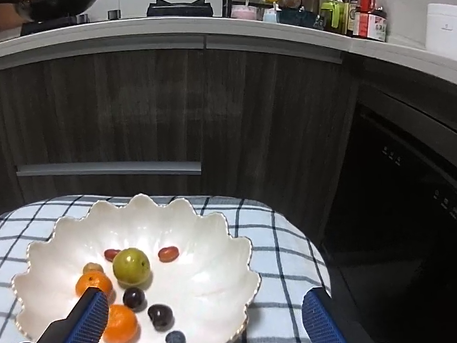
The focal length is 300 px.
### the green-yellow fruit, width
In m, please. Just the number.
0.046

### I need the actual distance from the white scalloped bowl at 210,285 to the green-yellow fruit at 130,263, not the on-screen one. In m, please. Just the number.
0.103

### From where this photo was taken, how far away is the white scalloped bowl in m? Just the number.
0.364

